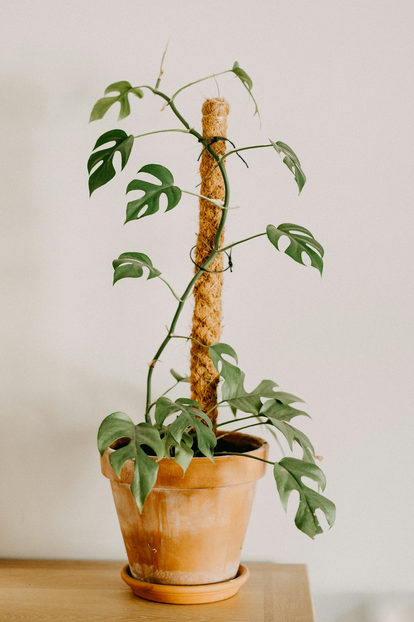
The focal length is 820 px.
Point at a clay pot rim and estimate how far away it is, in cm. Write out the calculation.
Pixel: (201, 468)
Opposite edges: (106, 476), (265, 463)
Size in pixels = √((265 − 106)² + (476 − 463)²) = 160 px
True size ≈ 18.0 cm
Depth = focal length × true size / size in pixels = 820 × 18.0 / 160 = 92.2 cm
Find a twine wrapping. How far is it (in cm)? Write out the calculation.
Pixel: (203, 252)
Opposite edges: (213, 421), (217, 98)
Size in pixels = √((217 − 213)² + (421 − 98)²) = 323 px
True size ≈ 38.9 cm
Depth = focal length × true size / size in pixels = 820 × 38.9 / 323 = 98.8 cm
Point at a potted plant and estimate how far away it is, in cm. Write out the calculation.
Pixel: (184, 433)
Opposite edges: (192, 82), (203, 601)
Size in pixels = √((203 − 192)² + (601 − 82)²) = 519 px
True size ≈ 59.2 cm
Depth = focal length × true size / size in pixels = 820 × 59.2 / 519 = 93.5 cm
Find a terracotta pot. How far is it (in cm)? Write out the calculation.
Pixel: (190, 516)
Opposite edges: (129, 565), (267, 451)
Size in pixels = √((267 − 129)² + (565 − 451)²) = 179 px
True size ≈ 20.4 cm
Depth = focal length × true size / size in pixels = 820 × 20.4 / 179 = 93.5 cm
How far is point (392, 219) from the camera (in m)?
1.088
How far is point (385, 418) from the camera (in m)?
1.086
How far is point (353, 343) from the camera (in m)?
1.093
